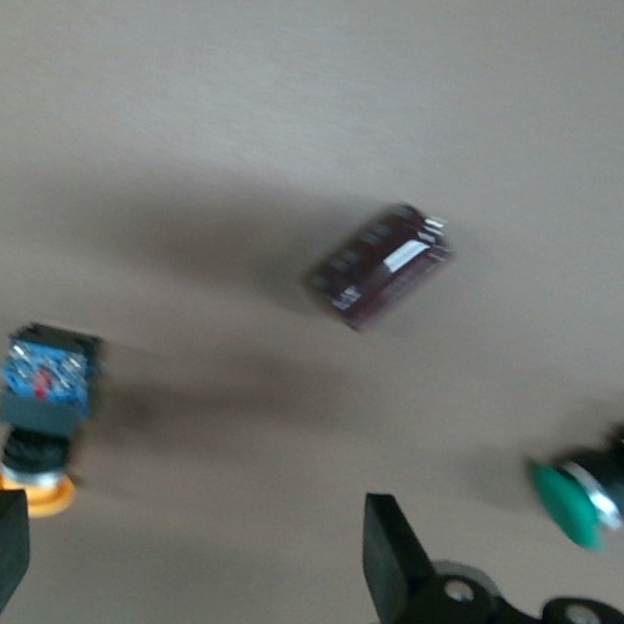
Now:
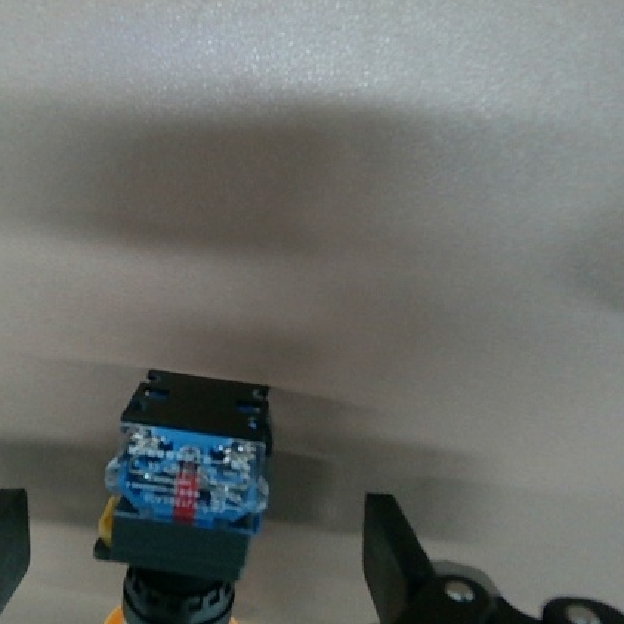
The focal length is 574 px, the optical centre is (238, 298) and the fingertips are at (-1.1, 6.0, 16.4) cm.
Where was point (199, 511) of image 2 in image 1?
[49, 394]
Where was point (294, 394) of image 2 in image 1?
[117, 344]
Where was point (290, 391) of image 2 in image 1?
[115, 342]
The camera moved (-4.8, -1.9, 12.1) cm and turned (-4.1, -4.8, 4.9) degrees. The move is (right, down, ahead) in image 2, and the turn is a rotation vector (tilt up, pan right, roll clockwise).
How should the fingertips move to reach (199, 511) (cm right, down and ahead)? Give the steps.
Same point in image 1: (49, 394)
Lens distortion: small
Without the rotation = (49, 394) rotated by (4.1, 4.8, -4.9) degrees = (109, 364)
Shift in y = 364 − 511 = -147 px
Pixels from centre = 364 − 298 = 66 px
Depth = (focal length × move down − pixels from centre × move ahead) ÷ shift = (574 × (-1.9) − 66 × 12.1) ÷ (-147) = (-1090.6 − 798.6) ÷ (-147) = -1889.2 ÷ (-147) = 12.9 cm
Right of the camera = (x − centre x) × depth ÷ focal length = (199 − 238) × 12.9 ÷ 574 = -0.9 cm
Down from the camera = (y − centre y) × depth ÷ focal length = (511 − 298) × 12.9 ÷ 574 = 4.8 cm
Offset = (right, down, depth) − fingertips = (-0.9, 4.8, 12.9) − (-1.1, 6.0, 16.4) = (0.2, -1.2, -3.5) cm
Is that point where the fingertips would close? maybe
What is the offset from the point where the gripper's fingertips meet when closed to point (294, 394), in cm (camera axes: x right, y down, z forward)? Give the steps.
Same point in image 1: (117, 344)
Lens distortion: small
Without the rotation = (117, 344) rotated by (4.1, 4.8, -4.9) degrees = (169, 310)
Shift in x = 169 − 294 = -125 px
Pixels from centre = 169 − 238 = -69 px
Depth = (focal length × move right − pixels from centre × move ahead) ÷ shift = (574 × (-4.8) − (-69) × 12.1) ÷ (-125) = (-2755.2 − (-834.9)) ÷ (-125) = -1920.3 ÷ (-125) = 15.4 cm
Right of the camera = (x − centre x) × depth ÷ focal length = (294 − 238) × 15.4 ÷ 574 = 1.5 cm
Down from the camera = (y − centre y) × depth ÷ focal length = (394 − 298) × 15.4 ÷ 574 = 2.6 cm
Offset = (right, down, depth) − fingertips = (1.5, 2.6, 15.4) − (-1.1, 6.0, 16.4) = (2.6, -3.4, -1.0) cm
Is that point where the fingertips would close? no
